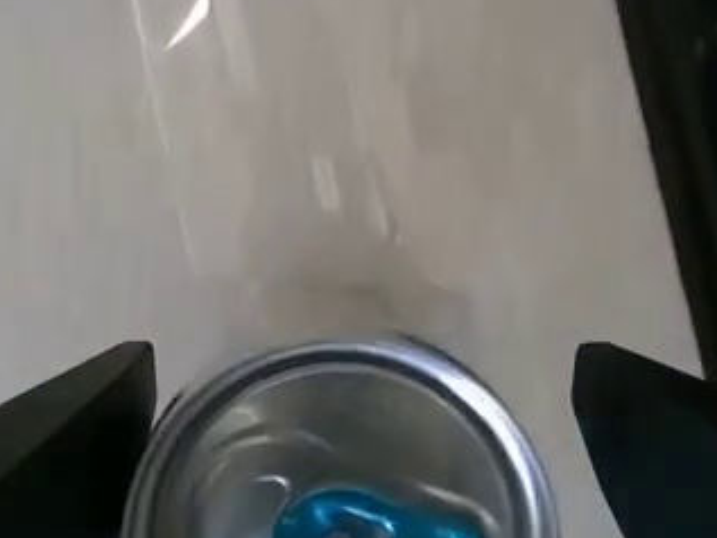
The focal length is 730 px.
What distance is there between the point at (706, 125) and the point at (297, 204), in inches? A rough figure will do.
5
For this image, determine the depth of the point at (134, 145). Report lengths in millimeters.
214
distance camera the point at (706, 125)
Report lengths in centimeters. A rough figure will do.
23
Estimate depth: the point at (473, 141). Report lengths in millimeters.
224
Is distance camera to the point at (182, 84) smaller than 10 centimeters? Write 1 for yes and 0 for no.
0
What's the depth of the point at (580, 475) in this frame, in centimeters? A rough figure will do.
23
